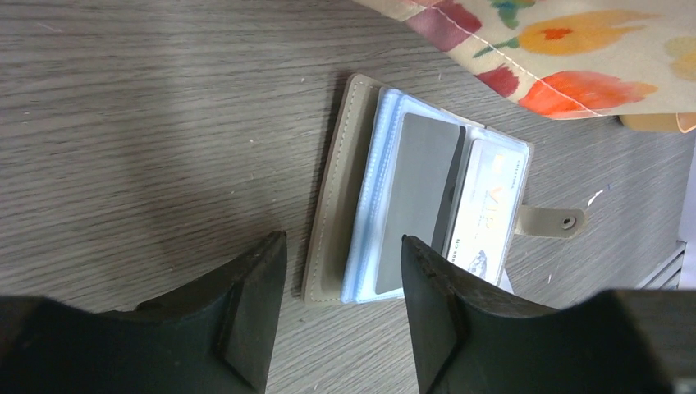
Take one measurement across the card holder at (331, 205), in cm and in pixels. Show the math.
True size ≈ 10.7 cm
Edges: (318, 306), (363, 74)
Size in pixels = sqrt((363 - 318)^2 + (306 - 74)^2) = 236 px
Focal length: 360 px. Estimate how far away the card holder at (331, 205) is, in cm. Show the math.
Depth = focal length * true size / size in pixels = 360 * 10.7 / 236 = 16.3 cm
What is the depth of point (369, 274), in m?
0.164
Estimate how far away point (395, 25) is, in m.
0.164
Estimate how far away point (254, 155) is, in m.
0.139
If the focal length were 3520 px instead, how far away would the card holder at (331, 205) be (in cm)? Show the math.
Depth = focal length * true size / size in pixels = 3520 * 10.7 / 236 = 159.6 cm
